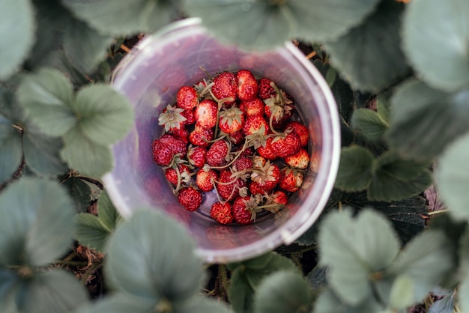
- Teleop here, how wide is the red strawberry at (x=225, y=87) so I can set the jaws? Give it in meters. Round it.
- Approx. 0.02 m
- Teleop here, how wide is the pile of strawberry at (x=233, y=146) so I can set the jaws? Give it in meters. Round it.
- Approx. 0.12 m
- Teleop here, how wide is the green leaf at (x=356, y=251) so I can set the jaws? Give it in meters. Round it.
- Approx. 0.05 m
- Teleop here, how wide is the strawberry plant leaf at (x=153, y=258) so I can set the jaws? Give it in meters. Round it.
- Approx. 0.06 m
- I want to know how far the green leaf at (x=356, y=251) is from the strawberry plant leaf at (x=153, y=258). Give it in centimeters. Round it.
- Approx. 11 cm
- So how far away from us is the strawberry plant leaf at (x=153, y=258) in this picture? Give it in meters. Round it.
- Approx. 0.35 m
